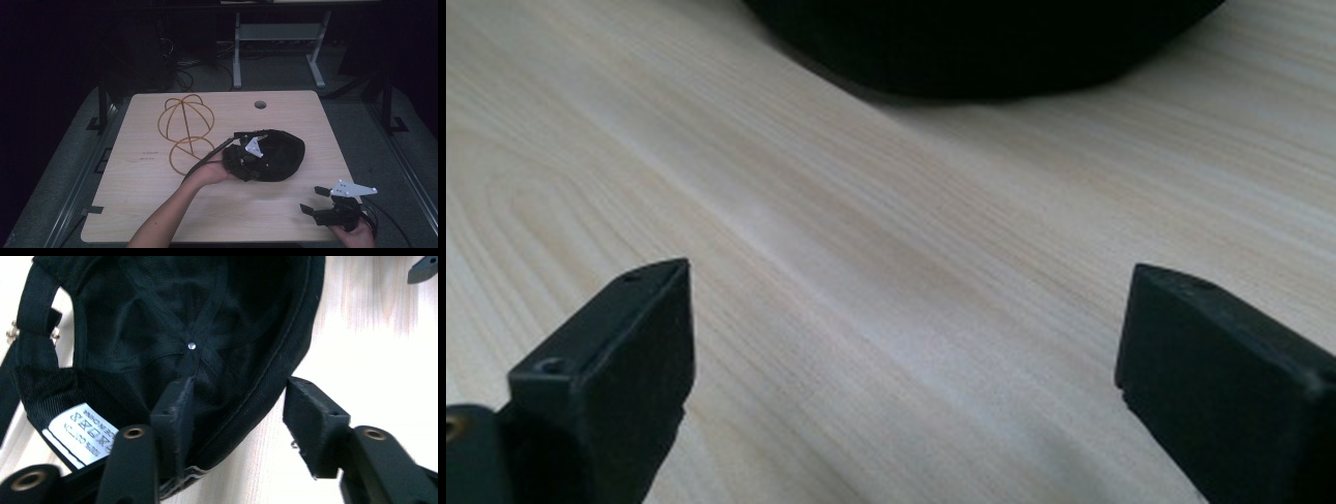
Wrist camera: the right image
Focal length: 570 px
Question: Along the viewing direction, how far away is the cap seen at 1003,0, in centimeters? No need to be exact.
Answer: Somewhere near 15 cm.

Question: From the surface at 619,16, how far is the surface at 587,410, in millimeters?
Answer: That's roughly 223 mm.

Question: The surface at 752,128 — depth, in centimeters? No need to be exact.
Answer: Approximately 18 cm.

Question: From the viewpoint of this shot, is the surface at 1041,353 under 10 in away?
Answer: Yes

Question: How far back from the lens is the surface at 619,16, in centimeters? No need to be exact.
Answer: Close to 23 cm.

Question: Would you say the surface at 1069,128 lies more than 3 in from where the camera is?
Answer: Yes

